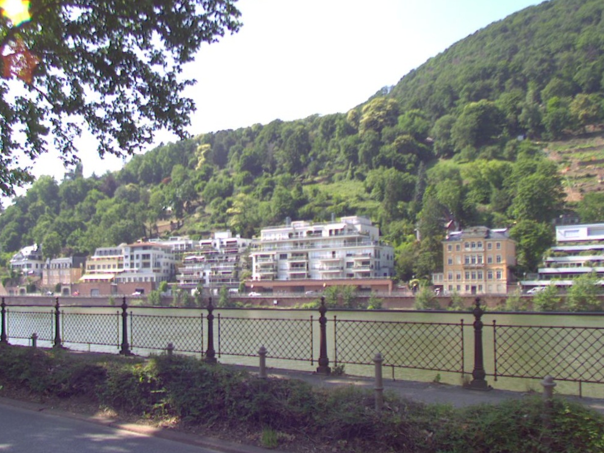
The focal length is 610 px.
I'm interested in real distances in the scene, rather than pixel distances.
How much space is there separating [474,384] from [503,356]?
548mm

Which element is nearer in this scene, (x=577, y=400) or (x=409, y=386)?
(x=577, y=400)

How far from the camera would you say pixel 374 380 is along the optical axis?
10.1 metres

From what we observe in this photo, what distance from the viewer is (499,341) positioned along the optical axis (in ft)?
30.4

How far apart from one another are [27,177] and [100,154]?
7170 millimetres

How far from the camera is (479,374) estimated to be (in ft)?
30.3

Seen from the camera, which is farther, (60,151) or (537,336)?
(60,151)

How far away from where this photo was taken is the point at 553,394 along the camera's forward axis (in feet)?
29.3

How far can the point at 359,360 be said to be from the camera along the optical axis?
10214 mm

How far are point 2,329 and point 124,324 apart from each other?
16.4 feet

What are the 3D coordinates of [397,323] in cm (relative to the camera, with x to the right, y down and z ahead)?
(144, 148, 990)

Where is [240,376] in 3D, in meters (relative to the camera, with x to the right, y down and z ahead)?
(-1.04, 2.47, 10.24)

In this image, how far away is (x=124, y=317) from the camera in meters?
13.0

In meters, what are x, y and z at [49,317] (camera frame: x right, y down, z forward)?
(-6.40, 2.24, 14.59)

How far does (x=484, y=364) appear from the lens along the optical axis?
9.23 m

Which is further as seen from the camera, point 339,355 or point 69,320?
point 69,320

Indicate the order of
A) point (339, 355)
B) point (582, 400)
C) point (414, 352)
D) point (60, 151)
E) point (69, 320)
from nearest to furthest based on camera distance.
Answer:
point (582, 400) → point (414, 352) → point (339, 355) → point (69, 320) → point (60, 151)

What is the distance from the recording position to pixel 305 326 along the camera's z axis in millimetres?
10685

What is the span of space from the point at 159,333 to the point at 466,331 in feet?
20.2

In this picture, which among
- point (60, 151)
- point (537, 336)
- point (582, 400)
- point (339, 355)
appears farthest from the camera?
point (60, 151)

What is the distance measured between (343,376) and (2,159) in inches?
782

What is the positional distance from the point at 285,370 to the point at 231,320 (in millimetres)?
1371

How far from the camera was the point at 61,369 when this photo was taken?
8.11 metres
